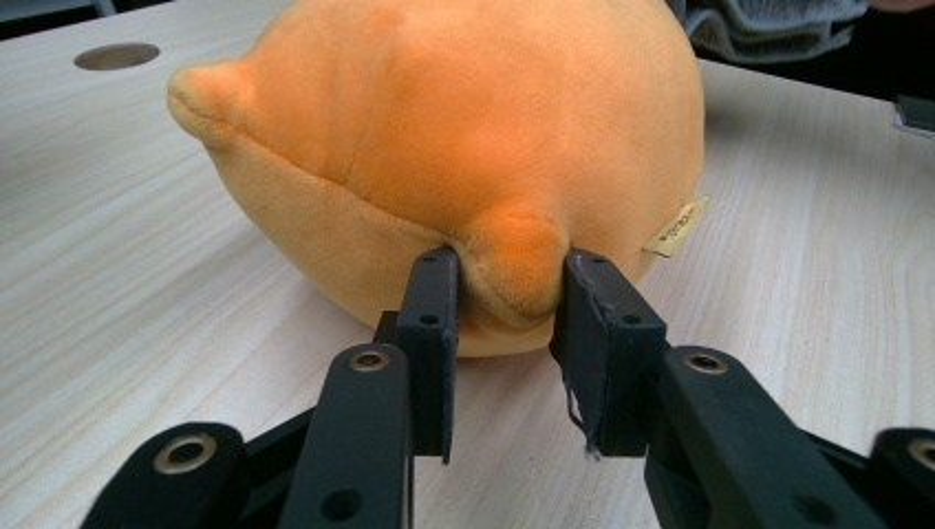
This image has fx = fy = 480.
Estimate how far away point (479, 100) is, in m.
0.105
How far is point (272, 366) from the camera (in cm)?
14.7
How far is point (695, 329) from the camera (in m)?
0.164
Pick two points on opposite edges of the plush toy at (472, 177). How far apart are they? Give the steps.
Actual span ≈ 12.5 cm
Edges: (221, 177), (695, 177)
Span in pixels = 695 - 221 = 474 px
